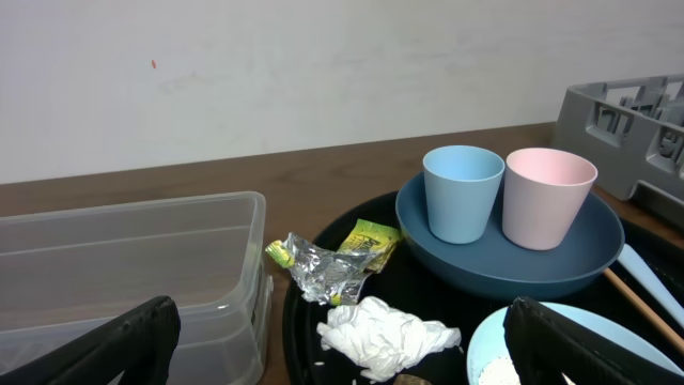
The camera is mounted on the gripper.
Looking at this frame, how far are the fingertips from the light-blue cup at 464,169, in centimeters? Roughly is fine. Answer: The light-blue cup at 464,169 is 30 centimeters away.
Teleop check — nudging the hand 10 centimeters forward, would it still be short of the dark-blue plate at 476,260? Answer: yes
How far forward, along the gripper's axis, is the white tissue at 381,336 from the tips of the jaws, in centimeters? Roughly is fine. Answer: 11 centimeters or so.
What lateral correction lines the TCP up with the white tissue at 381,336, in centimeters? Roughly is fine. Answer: Looks like 3 centimeters right.
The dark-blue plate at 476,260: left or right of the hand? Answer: Right.
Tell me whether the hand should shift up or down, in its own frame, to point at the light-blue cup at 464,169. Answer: To aim directly at the light-blue cup at 464,169, the end effector must shift, in its own frame, down.
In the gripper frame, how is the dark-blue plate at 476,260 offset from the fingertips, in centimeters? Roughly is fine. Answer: It's 13 centimeters right, 14 centimeters down and 21 centimeters forward.
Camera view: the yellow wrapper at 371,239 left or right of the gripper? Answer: I'd say right.
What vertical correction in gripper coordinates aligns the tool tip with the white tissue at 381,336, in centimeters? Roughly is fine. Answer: For the arm to point straight at the white tissue at 381,336, its up/down shift in the end effector's frame is 13 centimeters down.
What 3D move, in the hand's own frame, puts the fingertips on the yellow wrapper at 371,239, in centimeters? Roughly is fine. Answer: The fingertips will meet the yellow wrapper at 371,239 after a gripper-frame move of 3 centimeters right, 14 centimeters down and 24 centimeters forward.
